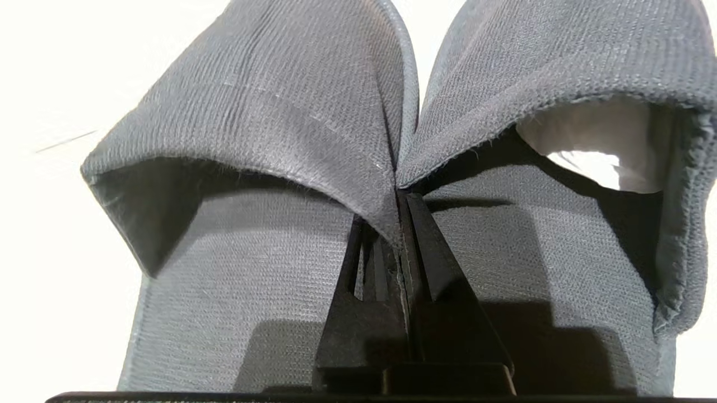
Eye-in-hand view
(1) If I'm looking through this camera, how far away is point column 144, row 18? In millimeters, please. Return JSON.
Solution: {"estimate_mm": 197}
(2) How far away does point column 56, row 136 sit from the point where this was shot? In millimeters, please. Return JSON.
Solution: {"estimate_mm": 197}
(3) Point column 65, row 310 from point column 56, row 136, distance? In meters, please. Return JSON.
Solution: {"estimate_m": 0.095}
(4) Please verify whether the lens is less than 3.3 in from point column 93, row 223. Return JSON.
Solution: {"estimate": false}
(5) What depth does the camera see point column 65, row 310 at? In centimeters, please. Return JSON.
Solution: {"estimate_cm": 18.3}
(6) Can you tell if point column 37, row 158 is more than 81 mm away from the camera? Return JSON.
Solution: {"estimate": true}
